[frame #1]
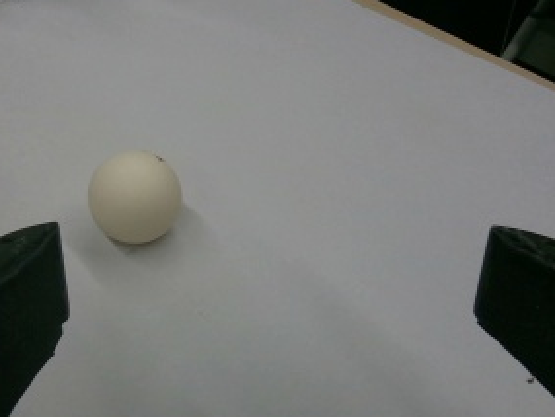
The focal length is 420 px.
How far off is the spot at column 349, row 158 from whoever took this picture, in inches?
10.3 inches
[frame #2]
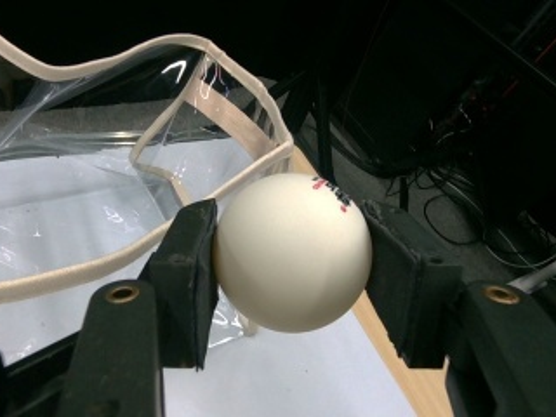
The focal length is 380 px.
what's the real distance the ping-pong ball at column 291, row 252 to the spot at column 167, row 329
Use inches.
1.2 inches
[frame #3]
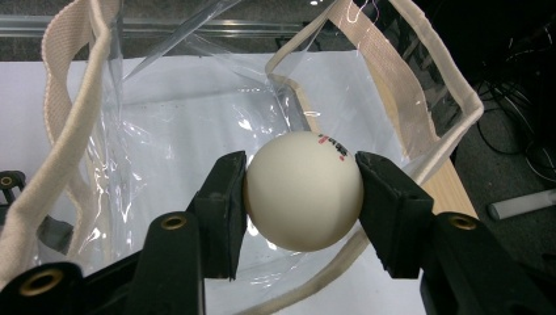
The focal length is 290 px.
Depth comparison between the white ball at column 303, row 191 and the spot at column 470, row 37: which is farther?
the spot at column 470, row 37
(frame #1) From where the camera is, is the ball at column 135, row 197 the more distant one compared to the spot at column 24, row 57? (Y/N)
N
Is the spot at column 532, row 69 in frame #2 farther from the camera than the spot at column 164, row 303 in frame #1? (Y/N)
Y
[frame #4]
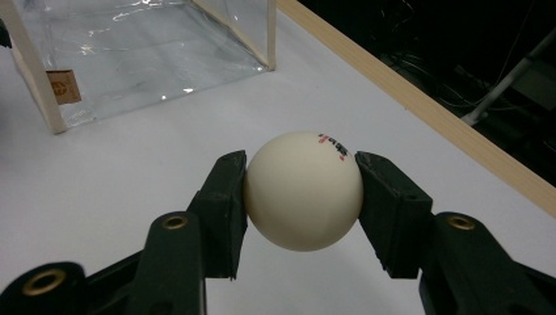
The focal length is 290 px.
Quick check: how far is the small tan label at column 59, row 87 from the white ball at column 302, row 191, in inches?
9.7 inches
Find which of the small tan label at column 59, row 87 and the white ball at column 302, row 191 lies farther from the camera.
the small tan label
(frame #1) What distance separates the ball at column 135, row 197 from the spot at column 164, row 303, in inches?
1.7 inches
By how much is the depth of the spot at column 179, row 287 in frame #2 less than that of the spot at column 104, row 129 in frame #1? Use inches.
6.4 inches
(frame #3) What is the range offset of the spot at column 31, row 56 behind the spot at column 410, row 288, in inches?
26.6 inches
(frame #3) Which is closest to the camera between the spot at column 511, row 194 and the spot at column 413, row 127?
the spot at column 413, row 127
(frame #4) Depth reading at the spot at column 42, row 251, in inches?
7.5 inches
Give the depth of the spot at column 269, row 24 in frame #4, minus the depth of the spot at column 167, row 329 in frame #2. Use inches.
10.2 inches
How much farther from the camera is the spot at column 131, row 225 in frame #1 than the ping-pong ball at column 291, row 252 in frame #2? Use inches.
3.2 inches
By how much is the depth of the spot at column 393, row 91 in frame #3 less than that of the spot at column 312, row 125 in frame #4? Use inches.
2.2 inches
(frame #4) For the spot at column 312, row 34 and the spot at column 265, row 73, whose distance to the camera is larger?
the spot at column 312, row 34
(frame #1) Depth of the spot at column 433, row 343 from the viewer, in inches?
7.3 inches
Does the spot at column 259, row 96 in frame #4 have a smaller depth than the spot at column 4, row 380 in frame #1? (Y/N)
N
